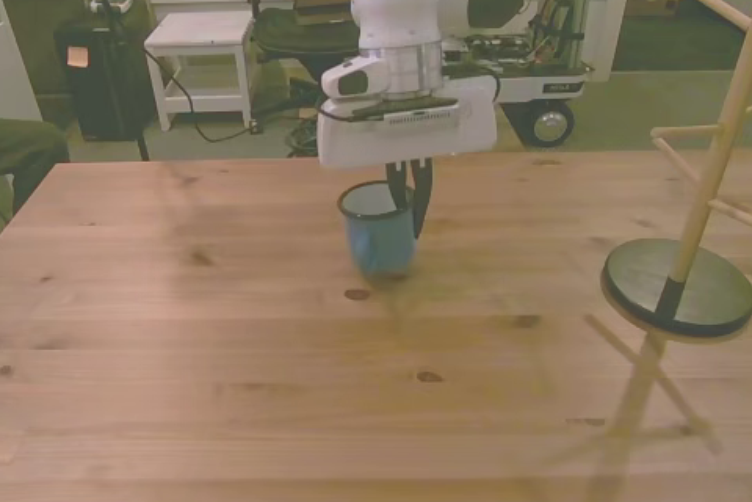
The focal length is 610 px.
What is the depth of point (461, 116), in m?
0.674
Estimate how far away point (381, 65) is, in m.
0.627
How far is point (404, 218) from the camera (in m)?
0.714
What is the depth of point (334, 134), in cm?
66.6
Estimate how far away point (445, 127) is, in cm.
67.6
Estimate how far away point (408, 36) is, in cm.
61.6
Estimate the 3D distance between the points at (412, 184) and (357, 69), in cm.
14.9
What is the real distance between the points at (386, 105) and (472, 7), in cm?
14.4
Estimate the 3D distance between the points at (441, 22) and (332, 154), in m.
0.195
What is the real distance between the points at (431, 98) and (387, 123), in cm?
5.4
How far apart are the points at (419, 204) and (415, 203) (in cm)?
0.4
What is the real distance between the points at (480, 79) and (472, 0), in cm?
8.4
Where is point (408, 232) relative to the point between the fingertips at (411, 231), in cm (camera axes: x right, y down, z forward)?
-0.5, 0.1, -1.2
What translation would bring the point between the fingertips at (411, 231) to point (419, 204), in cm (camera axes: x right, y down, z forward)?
0.6, -3.2, -2.2
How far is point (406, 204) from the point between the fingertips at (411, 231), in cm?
4.1
